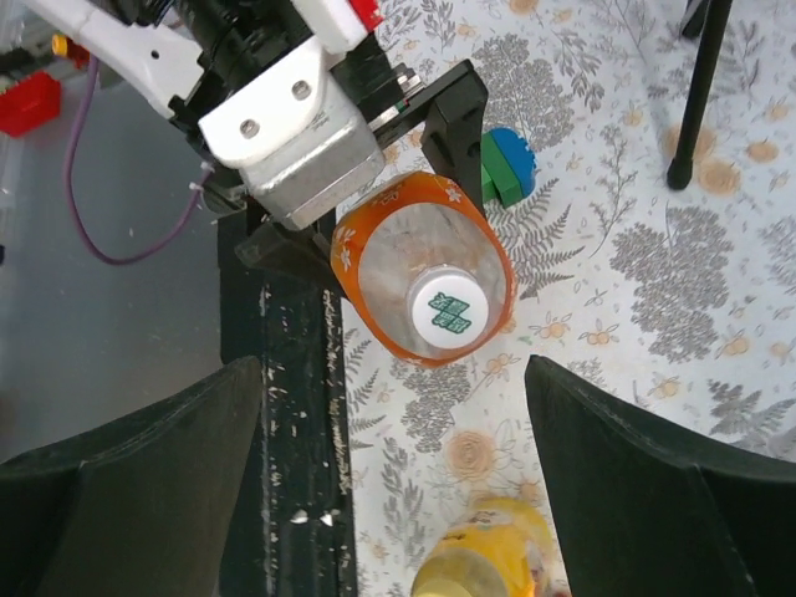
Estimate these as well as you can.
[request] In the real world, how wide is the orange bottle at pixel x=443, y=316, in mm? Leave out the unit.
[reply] 74
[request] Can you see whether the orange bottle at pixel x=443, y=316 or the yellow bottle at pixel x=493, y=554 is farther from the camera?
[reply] yellow bottle
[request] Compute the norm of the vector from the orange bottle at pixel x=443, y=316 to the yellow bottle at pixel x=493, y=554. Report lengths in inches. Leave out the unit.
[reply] 5.1
